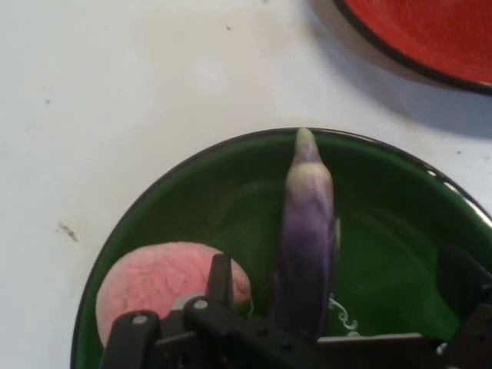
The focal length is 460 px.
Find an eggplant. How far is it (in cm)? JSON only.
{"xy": [303, 269], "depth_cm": 20.9}
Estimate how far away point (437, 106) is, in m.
0.258
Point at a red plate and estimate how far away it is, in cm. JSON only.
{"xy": [440, 38], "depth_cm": 26.2}
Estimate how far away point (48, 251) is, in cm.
28.3
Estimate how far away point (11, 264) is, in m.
0.285
